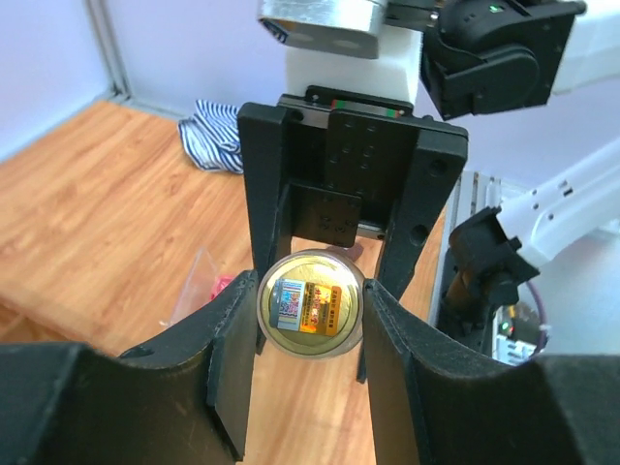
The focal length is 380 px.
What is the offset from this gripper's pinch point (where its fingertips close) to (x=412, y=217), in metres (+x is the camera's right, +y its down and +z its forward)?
(0.044, -0.027, 0.022)

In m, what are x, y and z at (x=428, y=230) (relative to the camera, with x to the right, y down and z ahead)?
(0.051, -0.003, 0.173)

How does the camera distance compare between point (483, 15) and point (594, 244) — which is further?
point (594, 244)

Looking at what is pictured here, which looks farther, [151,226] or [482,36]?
[151,226]

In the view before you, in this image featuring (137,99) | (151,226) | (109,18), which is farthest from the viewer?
(137,99)

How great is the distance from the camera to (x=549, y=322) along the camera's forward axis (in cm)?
50.2

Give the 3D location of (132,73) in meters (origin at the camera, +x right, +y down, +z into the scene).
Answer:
(-0.394, -0.349, 0.802)

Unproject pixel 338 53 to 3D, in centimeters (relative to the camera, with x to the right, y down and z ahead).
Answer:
(0.9, -7.3, 15.1)

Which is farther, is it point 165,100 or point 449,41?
point 165,100

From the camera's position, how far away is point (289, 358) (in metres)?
0.085

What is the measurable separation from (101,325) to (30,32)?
533 millimetres

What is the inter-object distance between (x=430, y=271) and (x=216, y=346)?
19.52 inches

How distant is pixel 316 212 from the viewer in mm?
214

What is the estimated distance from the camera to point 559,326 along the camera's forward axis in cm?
49.8

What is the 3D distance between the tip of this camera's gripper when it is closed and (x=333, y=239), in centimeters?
8.4

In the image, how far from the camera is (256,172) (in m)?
0.176

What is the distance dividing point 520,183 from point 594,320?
0.282m

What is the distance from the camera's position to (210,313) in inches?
3.82

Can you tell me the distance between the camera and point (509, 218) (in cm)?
38.4

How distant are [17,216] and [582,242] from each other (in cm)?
87.0

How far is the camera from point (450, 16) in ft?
0.738

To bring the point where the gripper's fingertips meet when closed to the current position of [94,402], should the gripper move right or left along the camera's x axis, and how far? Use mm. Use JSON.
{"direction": "left", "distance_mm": 18}

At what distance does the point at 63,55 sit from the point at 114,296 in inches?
20.29

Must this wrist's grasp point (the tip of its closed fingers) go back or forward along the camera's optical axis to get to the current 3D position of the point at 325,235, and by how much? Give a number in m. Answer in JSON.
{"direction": "forward", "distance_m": 0.079}

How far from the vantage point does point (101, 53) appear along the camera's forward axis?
766 mm

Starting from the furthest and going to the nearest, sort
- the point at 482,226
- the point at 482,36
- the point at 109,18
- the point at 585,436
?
the point at 109,18
the point at 482,226
the point at 482,36
the point at 585,436

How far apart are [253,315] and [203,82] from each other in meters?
0.753
